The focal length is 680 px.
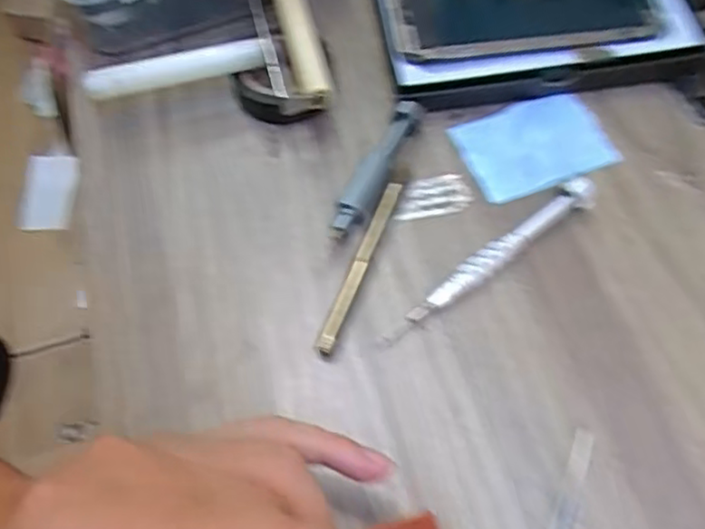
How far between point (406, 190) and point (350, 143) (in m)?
0.042

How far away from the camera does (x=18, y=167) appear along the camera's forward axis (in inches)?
51.04

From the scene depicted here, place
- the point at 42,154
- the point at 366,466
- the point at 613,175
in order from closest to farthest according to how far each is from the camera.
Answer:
the point at 366,466 < the point at 613,175 < the point at 42,154

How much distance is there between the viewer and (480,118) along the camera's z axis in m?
0.375

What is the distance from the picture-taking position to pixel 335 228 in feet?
1.098

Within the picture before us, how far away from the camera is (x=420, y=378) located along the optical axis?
30.9 centimetres

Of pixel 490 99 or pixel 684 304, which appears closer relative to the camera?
pixel 684 304

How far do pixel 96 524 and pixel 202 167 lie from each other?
22.4 centimetres

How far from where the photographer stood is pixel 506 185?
35.3cm

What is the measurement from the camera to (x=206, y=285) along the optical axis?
0.330 meters

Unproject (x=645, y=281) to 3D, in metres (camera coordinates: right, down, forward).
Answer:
(0.141, 0.008, 0.328)

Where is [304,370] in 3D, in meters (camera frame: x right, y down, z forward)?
(-0.022, 0.049, 0.310)

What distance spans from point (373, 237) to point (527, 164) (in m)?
0.095

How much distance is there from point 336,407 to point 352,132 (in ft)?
0.493

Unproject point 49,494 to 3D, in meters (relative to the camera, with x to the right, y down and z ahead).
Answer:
(-0.087, 0.066, 0.194)

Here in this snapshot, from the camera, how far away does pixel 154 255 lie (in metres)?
0.341

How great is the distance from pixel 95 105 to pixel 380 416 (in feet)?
0.754

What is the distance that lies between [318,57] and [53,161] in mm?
1000

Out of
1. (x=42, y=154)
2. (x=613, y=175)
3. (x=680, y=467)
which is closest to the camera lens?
(x=680, y=467)

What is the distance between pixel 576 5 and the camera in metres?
0.410

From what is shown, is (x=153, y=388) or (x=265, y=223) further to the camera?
(x=265, y=223)

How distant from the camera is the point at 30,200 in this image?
1249mm

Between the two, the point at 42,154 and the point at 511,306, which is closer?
the point at 511,306
